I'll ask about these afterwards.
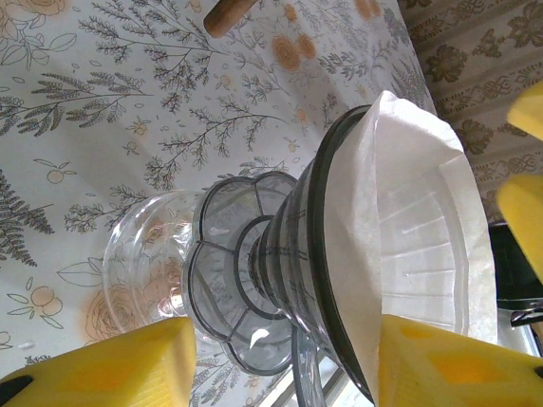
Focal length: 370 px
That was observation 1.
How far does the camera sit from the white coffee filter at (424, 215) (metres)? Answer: 0.162 metres.
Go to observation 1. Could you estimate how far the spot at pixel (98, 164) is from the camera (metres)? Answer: 0.231 metres.
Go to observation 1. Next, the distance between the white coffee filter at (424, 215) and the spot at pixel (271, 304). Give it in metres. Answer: 0.079 metres.
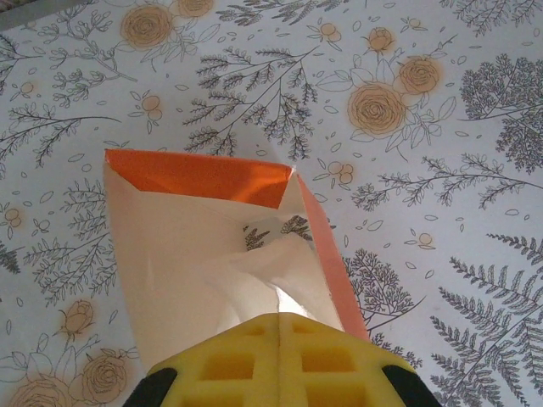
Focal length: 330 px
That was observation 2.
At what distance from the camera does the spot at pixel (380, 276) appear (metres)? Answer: 0.203 metres.
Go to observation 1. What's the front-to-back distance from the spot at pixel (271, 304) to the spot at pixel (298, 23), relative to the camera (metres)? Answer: 0.232 metres.
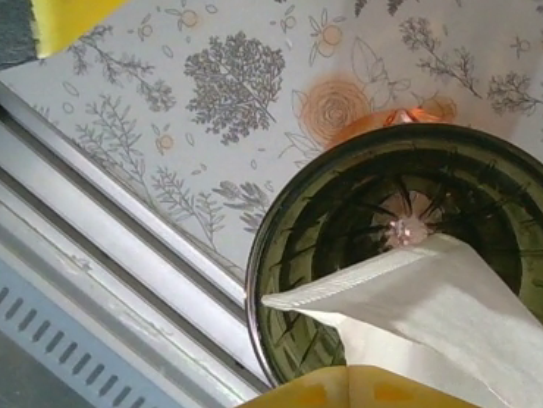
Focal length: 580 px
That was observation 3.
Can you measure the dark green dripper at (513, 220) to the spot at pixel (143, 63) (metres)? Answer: 0.235 metres.
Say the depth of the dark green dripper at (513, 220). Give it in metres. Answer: 0.183 metres.
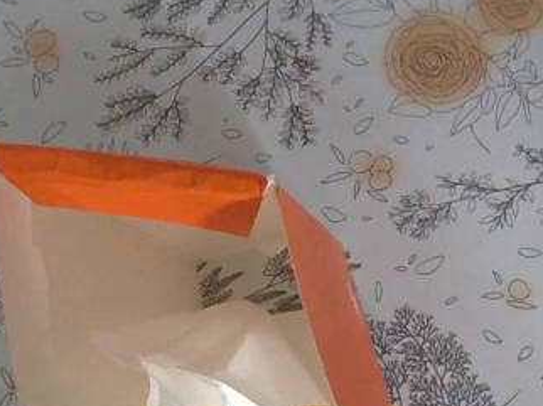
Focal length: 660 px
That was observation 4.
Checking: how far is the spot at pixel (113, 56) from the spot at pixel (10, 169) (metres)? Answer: 0.156 metres.
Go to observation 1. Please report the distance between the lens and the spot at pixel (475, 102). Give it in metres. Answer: 0.644 metres.
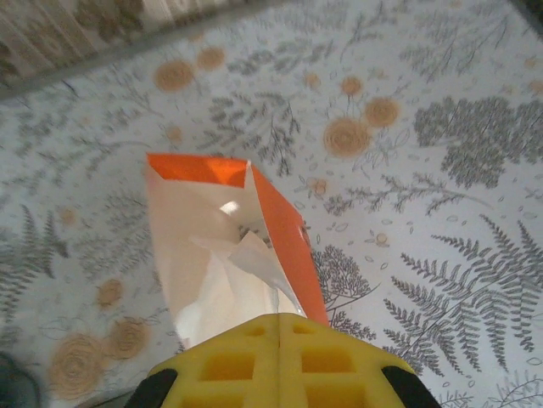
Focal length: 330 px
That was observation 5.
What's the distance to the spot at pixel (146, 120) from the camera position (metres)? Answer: 0.314 metres.
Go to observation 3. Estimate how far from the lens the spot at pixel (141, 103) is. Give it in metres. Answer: 0.343 metres.
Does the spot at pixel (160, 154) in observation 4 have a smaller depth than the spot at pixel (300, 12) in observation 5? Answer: Yes.
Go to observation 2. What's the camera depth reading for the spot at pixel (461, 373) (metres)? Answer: 0.189 metres.
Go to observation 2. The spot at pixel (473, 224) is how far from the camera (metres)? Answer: 0.208 metres.
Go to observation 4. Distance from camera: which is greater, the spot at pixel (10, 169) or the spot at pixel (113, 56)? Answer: The spot at pixel (113, 56).
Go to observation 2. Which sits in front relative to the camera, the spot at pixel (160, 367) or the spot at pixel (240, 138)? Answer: The spot at pixel (160, 367).
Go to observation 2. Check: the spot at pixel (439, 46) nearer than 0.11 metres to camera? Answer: No.
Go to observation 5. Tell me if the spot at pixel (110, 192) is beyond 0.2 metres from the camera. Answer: Yes.
